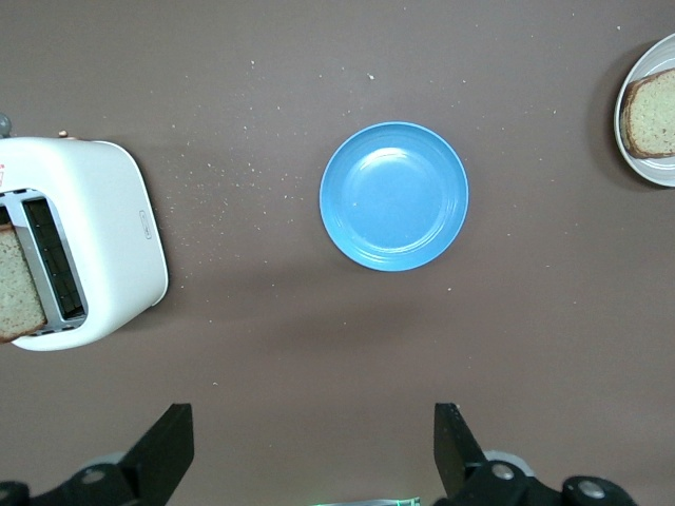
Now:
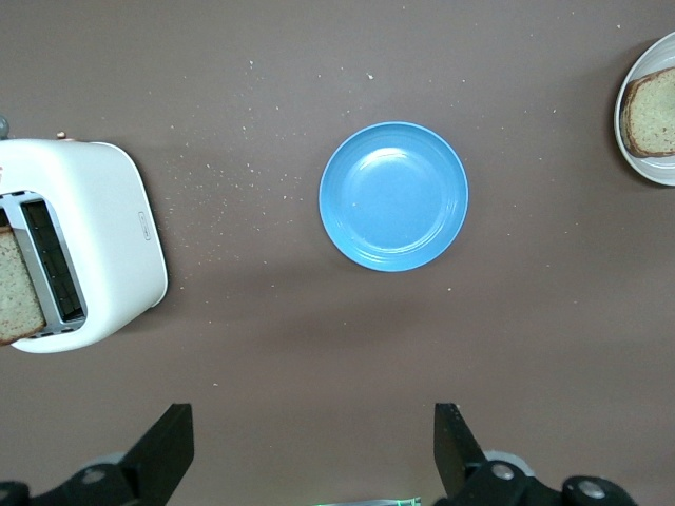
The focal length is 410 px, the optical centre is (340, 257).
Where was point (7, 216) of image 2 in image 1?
[9, 214]
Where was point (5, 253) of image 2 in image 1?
[7, 251]
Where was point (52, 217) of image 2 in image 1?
[53, 215]
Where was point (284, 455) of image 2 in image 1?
[283, 455]
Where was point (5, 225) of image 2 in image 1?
[7, 222]
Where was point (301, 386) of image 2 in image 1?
[300, 385]
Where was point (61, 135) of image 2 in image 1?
[63, 134]
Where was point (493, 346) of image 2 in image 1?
[492, 346]
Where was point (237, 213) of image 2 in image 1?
[238, 212]
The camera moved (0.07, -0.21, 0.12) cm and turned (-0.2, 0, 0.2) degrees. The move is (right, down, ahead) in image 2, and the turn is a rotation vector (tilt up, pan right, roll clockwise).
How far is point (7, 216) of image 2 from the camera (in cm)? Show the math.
Match in image 1: (9, 214)
Lens distortion: small
Without the rotation = (9, 214) rotated by (0.2, 0, -0.2) degrees = (9, 214)
Shift in x = 9 - 7 = 2 px, too small to triangulate
Depth ≈ 41.5 cm
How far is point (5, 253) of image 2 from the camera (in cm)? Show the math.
Match in image 1: (7, 251)
Lens distortion: small
Without the rotation = (7, 251) rotated by (0.2, 0, -0.2) degrees = (7, 251)
Shift in x = 7 - 5 = 2 px, too small to triangulate
Depth ≈ 39.9 cm
